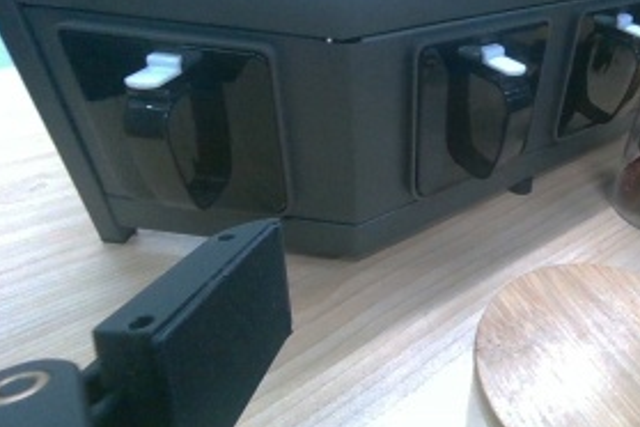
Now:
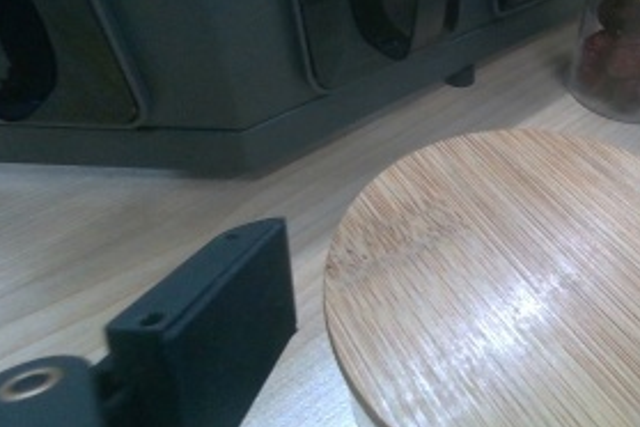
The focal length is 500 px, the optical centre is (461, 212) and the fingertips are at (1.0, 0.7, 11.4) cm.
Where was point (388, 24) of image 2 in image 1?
[475, 148]
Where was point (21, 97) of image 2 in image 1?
[206, 189]
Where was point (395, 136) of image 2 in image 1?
[467, 233]
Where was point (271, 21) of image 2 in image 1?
[393, 145]
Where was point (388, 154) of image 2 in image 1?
[461, 249]
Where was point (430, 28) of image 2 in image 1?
[509, 156]
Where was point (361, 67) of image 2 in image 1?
[450, 181]
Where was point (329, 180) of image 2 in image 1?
[414, 266]
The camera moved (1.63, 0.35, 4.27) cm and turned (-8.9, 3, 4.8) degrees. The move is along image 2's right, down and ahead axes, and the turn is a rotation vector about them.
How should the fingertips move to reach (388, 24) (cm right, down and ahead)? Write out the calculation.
Match in image 1: (475, 148)
Lens distortion: small
Corrected for the turn = (475, 148) rotated by (8.9, -3, -4.8) degrees = (440, 67)
Disparity in x = 440 - 388 = 52 px
Pixels from centre = 440 - 461 = -21 px
Depth = (focal length × move right - pixels from centre × move ahead) / disparity = (500 × 1.63 - (-21) × 4.27) / 52 = (815 - (-89.67)) / 52 = 904.67 / 52 = 17.4 cm
Right of the camera = (x - centre x) × depth / focal length = (388 - 461) × 17.4 / 500 = -2.5 cm
Down from the camera = (y - centre y) × depth / focal length = (24 - 212) × 17.4 / 500 = -6.5 cm
Offset = (right, down, depth) - fingertips = (-2.5, -6.5, 17.4) - (1.0, 0.7, 11.4) = (-3.5, -7.2, 6.0) cm
Between the fingers? no
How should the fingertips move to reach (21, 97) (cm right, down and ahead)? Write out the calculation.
Match in image 1: (206, 189)
Lens distortion: small
Corrected for the turn = (206, 189) rotated by (8.9, -3, -4.8) degrees = (163, 132)
Disparity in x = 163 - 21 = 142 px
Pixels from centre = 163 - 461 = -298 px
Depth = (focal length × move right - pixels from centre × move ahead) / disparity = (500 × 1.63 - (-298) × 4.27) / 142 = (815 - (-1272.46)) / 142 = 2087.46 / 142 = 14.7 cm
Right of the camera ≈ -13.1 cm
Down from the camera ≈ -3.4 cm
Offset = (right, down, depth) - fingertips = (-13.1, -3.4, 14.7) - (1.0, 0.7, 11.4) = (-14.1, -4.1, 3.3) cm
Between the fingers? no
